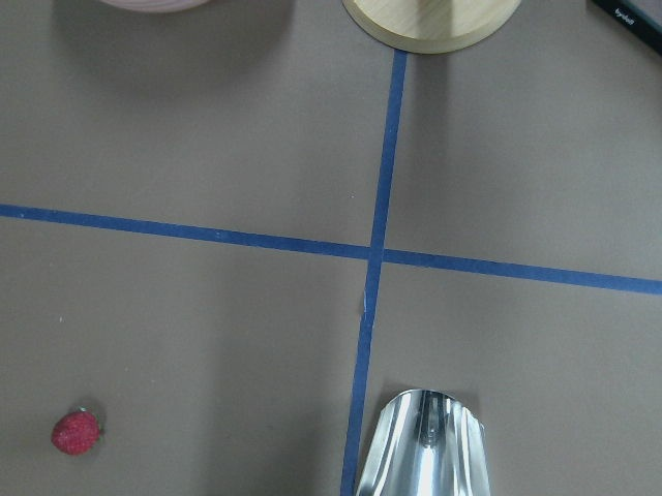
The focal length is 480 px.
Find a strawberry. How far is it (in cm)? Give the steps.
Pixel: (77, 431)
Endpoints: (62, 418), (90, 446)
Span in pixels = √((90 − 62)² + (446 − 418)²) = 40 px
Actual span ≈ 3.0 cm
Depth = focal length × actual span / span in pixels = 480 × 3.0 / 40 = 36.0 cm
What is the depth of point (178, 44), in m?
0.382
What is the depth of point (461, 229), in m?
0.353
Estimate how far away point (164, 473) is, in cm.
36.2
